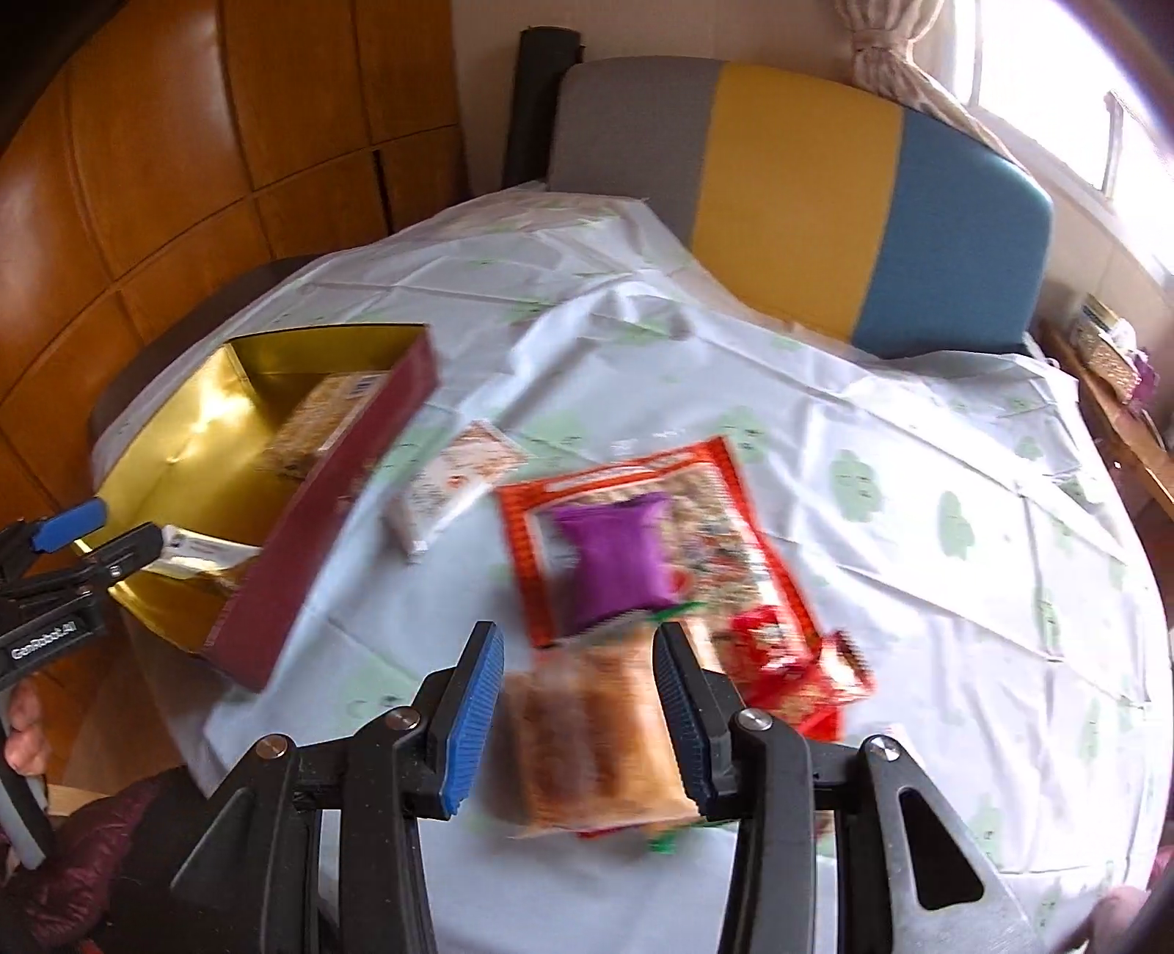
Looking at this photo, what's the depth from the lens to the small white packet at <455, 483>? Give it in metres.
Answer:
Approx. 0.256 metres
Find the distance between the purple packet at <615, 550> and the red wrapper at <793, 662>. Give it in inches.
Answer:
Approx. 4.0 inches
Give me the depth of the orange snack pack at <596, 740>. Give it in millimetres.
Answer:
Approx. 156 millimetres
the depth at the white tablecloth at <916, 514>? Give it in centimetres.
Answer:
Approx. 26.6 centimetres
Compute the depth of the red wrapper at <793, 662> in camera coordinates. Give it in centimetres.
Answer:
Approx. 18.6 centimetres
